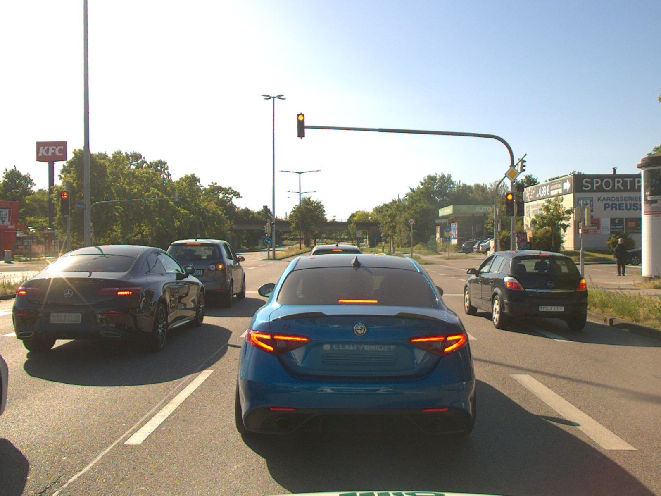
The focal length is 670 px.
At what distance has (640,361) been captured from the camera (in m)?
9.02

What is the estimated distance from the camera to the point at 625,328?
41.7 feet

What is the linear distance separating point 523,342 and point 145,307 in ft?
19.4

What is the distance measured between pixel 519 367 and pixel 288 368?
4.79 meters

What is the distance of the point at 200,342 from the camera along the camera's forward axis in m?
10.4

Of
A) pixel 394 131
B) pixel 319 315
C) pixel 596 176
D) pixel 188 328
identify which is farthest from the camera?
pixel 596 176

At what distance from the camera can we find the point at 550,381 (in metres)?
7.61

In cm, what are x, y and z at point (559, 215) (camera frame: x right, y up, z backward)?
(1828, 244, -5254)

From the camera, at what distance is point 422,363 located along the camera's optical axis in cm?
457

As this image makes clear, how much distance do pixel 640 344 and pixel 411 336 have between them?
755cm

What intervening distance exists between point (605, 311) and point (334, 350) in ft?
37.4

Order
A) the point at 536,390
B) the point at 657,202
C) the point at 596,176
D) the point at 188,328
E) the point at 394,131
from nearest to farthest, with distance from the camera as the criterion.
the point at 536,390 < the point at 188,328 < the point at 657,202 < the point at 394,131 < the point at 596,176

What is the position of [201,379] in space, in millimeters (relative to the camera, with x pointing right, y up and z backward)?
(-1460, -1420, -7617)

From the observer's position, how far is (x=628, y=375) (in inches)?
318

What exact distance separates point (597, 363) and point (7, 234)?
78.8 metres

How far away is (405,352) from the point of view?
4567mm

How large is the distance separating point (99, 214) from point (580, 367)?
6774 centimetres

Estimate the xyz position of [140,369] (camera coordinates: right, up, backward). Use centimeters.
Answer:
(-235, -143, -836)

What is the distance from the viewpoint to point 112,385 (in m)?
7.71

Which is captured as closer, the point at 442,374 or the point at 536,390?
the point at 442,374

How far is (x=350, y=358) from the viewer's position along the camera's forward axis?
4568 mm

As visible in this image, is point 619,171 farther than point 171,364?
Yes
